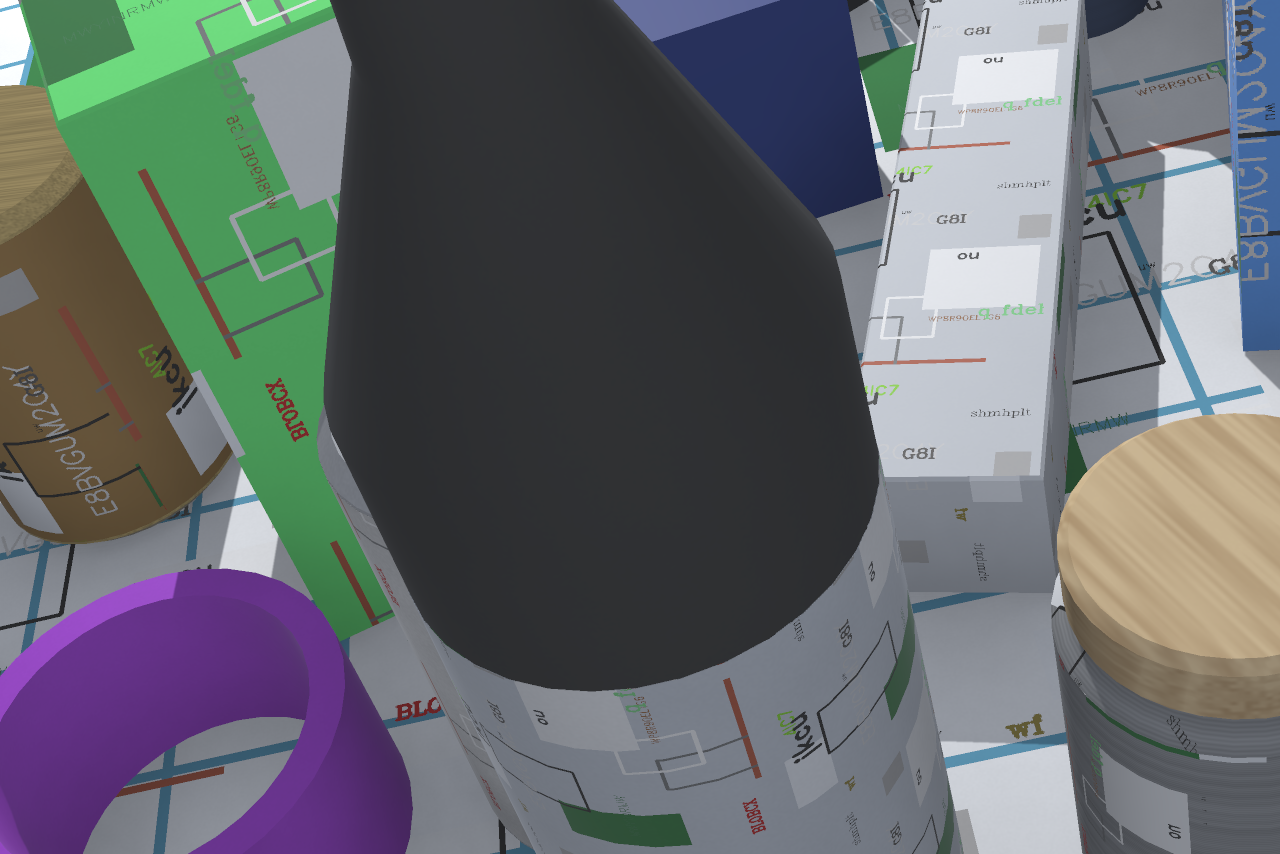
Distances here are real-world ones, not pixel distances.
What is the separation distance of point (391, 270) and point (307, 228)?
18.3 cm

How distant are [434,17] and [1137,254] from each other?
1.145 ft

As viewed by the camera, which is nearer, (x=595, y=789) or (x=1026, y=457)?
(x=595, y=789)

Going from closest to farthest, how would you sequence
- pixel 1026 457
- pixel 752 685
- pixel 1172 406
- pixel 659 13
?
pixel 752 685
pixel 1026 457
pixel 1172 406
pixel 659 13

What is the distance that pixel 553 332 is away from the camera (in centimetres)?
24.2

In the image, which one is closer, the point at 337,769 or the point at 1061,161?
the point at 337,769

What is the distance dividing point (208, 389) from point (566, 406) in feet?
0.696

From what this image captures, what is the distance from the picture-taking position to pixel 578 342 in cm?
24.3

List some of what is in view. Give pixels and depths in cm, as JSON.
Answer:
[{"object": "box", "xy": [982, 293], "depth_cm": 47.7}]

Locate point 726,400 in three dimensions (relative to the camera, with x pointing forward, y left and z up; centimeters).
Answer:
(25.1, -1.1, 0.3)

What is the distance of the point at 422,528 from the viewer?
26.3 cm

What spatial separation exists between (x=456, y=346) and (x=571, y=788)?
8.6 cm

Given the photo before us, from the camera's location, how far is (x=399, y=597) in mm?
381

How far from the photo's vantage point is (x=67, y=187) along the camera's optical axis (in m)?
0.484

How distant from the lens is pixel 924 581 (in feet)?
1.526

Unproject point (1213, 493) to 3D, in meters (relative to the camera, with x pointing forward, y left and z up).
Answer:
(0.323, -0.095, -0.011)

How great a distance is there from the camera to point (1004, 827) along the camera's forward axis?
41.9 cm

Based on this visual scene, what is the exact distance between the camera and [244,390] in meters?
0.443
